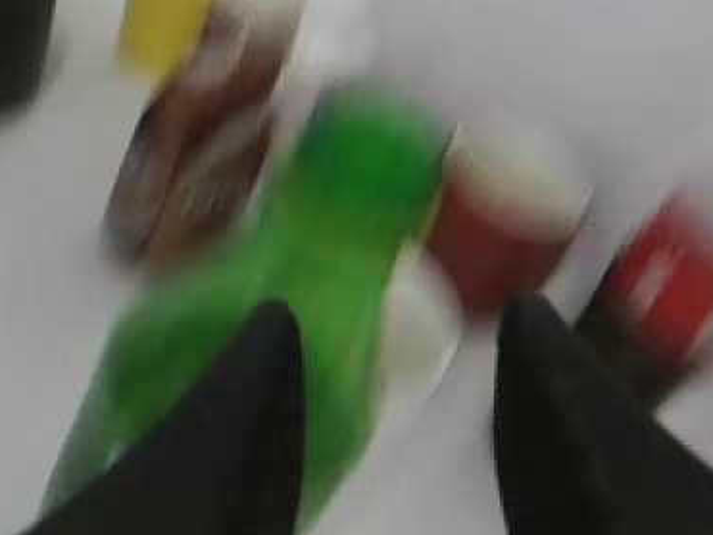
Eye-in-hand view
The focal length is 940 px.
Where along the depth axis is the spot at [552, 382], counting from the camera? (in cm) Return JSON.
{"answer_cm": 9.6}
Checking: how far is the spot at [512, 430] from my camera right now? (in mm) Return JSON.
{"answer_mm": 110}
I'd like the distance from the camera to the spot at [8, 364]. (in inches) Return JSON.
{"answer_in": 12.2}
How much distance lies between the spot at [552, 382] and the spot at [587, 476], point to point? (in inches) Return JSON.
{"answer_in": 0.7}
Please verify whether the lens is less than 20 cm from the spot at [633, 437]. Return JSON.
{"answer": true}
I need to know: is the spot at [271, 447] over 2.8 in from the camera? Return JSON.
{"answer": true}
